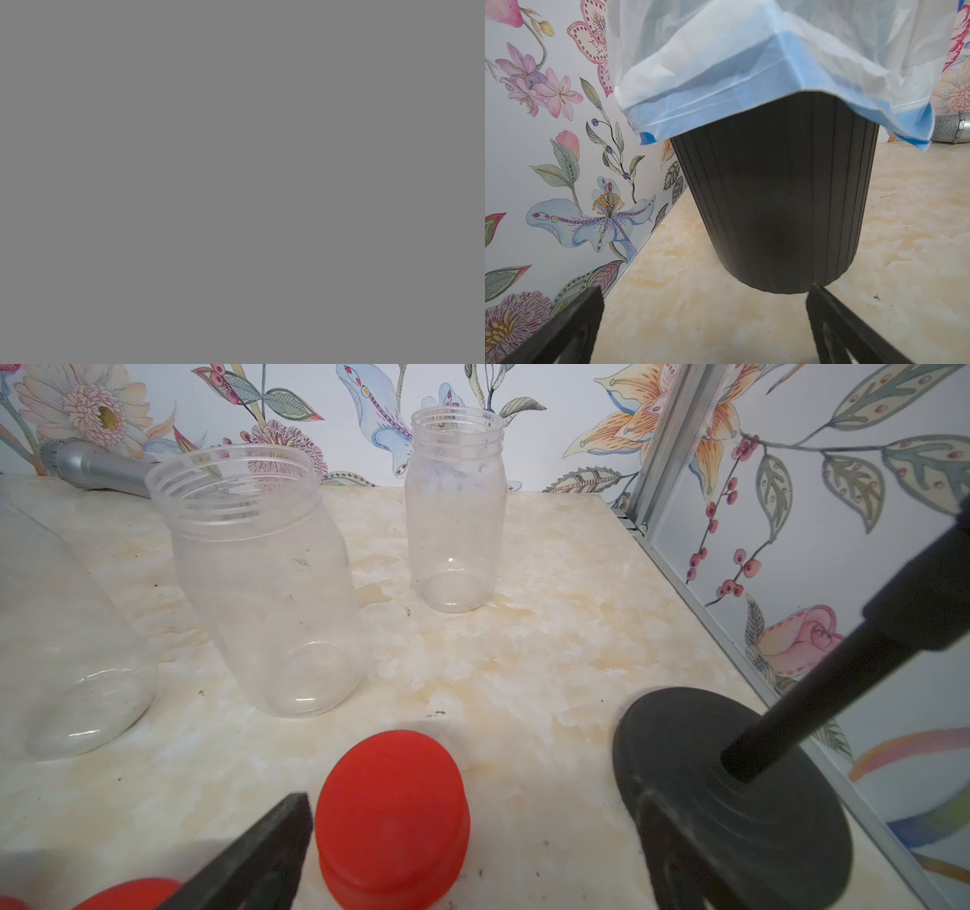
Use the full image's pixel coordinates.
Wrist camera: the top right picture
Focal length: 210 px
[request] Compared with the point at (680, 38), is the black bin near (776, 203) closer to the camera? Answer yes or no.
[reply] No
[request] Compared with the point at (518, 248), is the point at (614, 207) closer to the camera? Answer yes or no.
[reply] No
[request] Compared with the point at (919, 334), is the point at (497, 121) closer to the camera? Answer yes or no.
[reply] No
[request] Compared with the point at (850, 214), is the point at (633, 172) closer to the camera? Answer yes or no.
[reply] No
[request] The point at (680, 38) and the black bin near (776, 203): distance in inches? Digits only.
[reply] 5.0
[request] how far the point at (518, 248) from the point at (614, 207)
Report lengths in inches. Digits only.
[reply] 5.6
[request] What's the as-the-crow-flies distance from the point at (850, 214) to the point at (497, 121) in inches? Digits only.
[reply] 15.5
[request] Roughly how far is the point at (919, 334) from the point at (633, 172) in the actual scene in inches? Digits only.
[reply] 16.9
